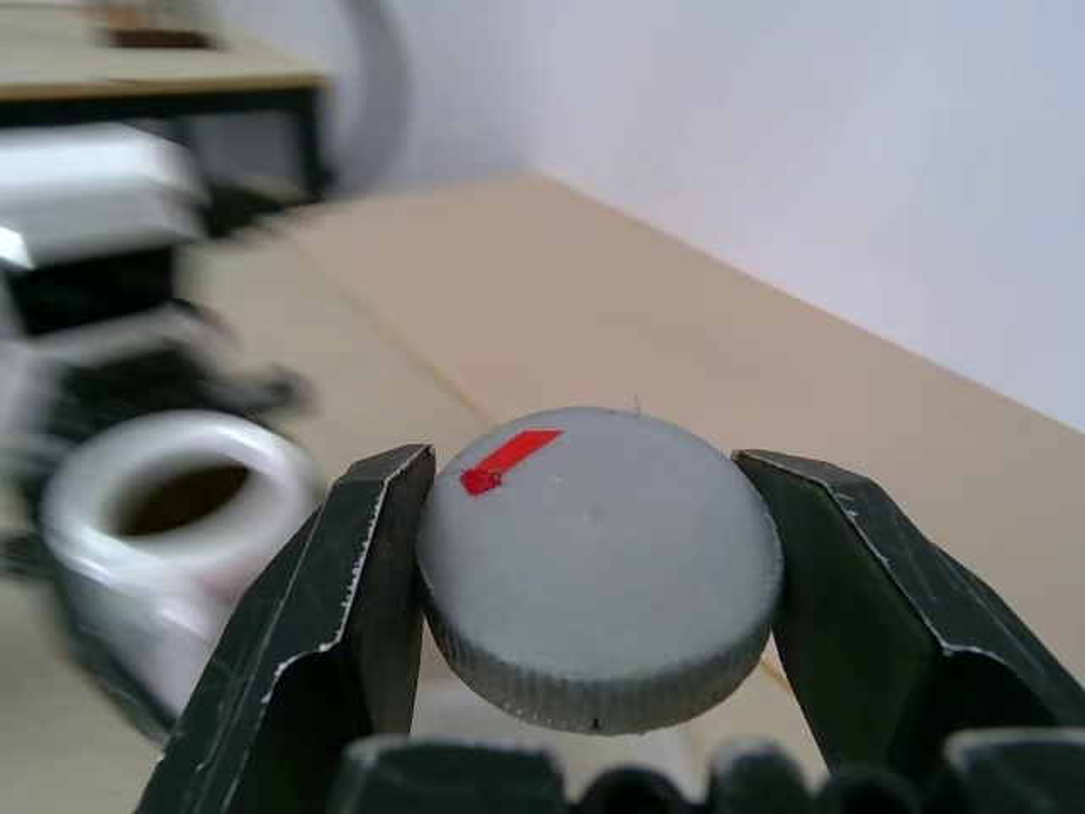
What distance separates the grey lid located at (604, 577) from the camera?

The grey lid located at (604, 577) sits about 3.1 in away.

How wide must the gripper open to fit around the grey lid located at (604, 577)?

Approximately 1.8 in.

